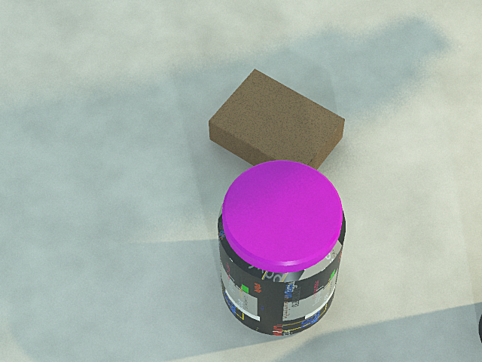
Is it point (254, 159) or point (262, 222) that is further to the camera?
point (254, 159)

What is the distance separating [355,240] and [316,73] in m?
0.17

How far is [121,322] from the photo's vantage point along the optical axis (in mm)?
728

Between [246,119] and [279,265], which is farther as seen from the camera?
[246,119]

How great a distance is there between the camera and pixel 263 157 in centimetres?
77.7

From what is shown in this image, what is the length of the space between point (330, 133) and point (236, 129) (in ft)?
0.26

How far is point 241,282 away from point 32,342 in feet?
0.59

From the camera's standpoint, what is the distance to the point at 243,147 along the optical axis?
2.579ft

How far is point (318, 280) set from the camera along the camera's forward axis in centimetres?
65.0

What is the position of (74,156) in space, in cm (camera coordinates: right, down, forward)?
(-14.3, -2.1, 80.7)

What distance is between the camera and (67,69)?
0.86 meters

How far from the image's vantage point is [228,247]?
2.112 ft

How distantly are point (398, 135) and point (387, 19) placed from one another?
0.13 metres

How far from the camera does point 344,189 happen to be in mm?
788

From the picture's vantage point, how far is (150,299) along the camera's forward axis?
2.421ft

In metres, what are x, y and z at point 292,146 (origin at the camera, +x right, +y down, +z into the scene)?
(0.043, -0.028, 0.775)
